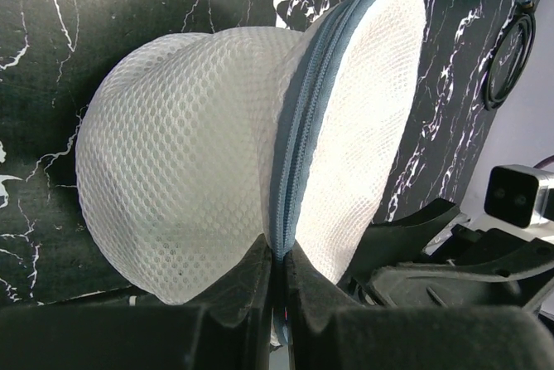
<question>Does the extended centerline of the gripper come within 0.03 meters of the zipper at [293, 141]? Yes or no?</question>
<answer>no</answer>
